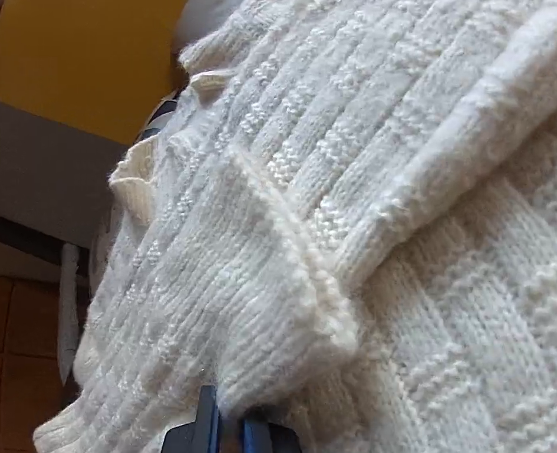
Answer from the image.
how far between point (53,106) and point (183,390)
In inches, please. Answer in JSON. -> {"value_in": 32.1}
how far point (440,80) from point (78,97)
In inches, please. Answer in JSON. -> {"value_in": 32.1}
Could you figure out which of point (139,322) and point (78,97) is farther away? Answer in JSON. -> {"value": "point (78,97)"}
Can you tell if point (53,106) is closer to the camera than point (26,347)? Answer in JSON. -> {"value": true}
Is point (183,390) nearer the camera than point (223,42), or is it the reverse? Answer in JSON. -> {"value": "point (183,390)"}
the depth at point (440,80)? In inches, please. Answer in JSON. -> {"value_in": 3.3}
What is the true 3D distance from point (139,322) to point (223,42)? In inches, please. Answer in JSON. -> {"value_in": 6.5}
